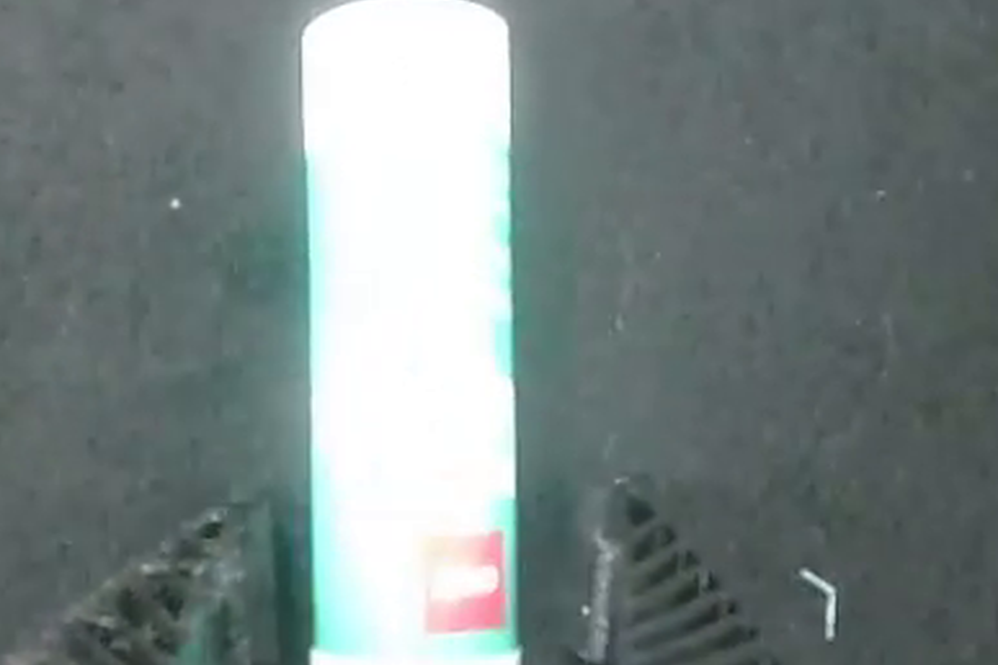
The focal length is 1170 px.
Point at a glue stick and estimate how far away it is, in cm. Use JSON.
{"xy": [411, 426], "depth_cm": 11.3}
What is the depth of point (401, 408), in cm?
11.3
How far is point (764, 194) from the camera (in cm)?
13.3
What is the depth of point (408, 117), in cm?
11.5
